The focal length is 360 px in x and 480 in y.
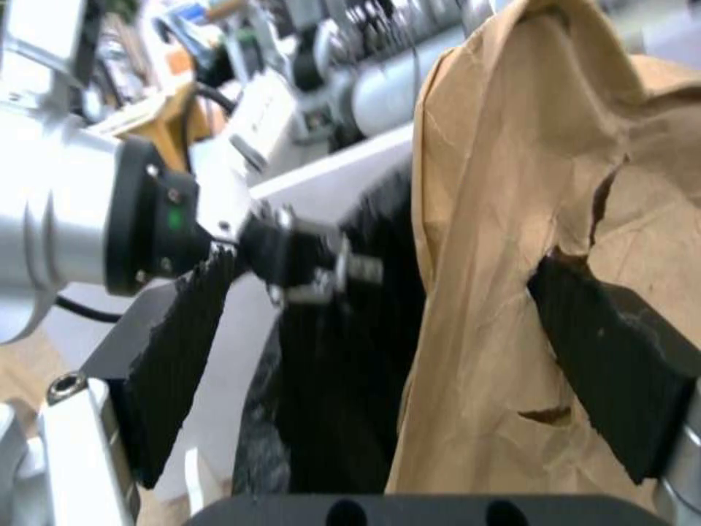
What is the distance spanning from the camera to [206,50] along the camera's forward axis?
2.845 meters

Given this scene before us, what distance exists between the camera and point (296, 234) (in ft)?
0.727

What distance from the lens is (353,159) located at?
1.634 feet

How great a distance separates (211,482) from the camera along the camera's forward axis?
68.9 centimetres

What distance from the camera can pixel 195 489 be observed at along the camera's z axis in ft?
2.186

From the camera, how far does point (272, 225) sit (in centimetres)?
22.0

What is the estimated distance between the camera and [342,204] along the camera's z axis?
52.2 centimetres

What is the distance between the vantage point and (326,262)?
24.0 centimetres
